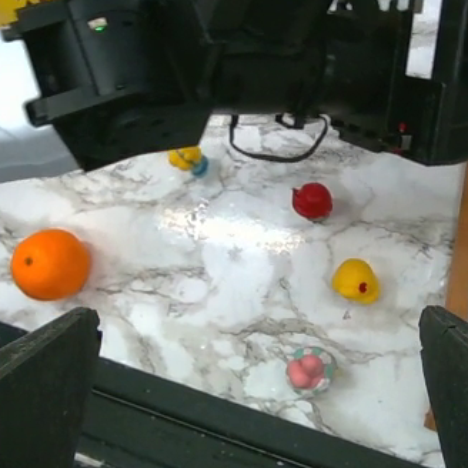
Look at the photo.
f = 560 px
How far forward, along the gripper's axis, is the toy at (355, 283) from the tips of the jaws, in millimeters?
Roughly 201mm ahead of the tips.
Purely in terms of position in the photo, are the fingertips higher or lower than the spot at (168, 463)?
In the photo, the fingertips appear higher than the spot at (168, 463).
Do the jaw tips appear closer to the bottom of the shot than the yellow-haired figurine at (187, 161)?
Yes.
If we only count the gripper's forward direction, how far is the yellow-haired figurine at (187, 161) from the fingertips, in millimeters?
Roughly 340mm.
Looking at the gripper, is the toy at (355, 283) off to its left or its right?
The toy at (355, 283)? right.
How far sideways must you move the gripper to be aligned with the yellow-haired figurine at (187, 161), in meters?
Around 0.08m left.
